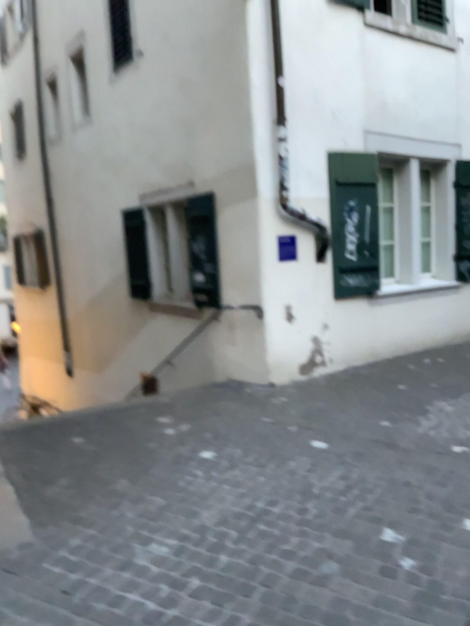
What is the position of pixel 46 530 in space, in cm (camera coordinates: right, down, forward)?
(-100, 119, 279)

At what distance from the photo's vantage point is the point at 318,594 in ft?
7.11

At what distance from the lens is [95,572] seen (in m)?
2.37

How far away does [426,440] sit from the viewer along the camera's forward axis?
12.8 feet

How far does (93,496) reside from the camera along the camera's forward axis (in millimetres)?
3176

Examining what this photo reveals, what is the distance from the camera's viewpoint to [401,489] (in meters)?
3.12

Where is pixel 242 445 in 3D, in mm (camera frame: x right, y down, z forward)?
(62, 1031, 3896)

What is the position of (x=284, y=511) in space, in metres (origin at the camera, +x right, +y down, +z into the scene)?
(0.27, 1.12, 2.87)

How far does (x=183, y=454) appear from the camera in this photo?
3770 mm

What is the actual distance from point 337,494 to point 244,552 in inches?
31.8

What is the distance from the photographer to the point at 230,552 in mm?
2486

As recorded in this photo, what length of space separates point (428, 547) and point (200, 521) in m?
1.14

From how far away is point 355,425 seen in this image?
13.9ft

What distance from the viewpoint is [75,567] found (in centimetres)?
242
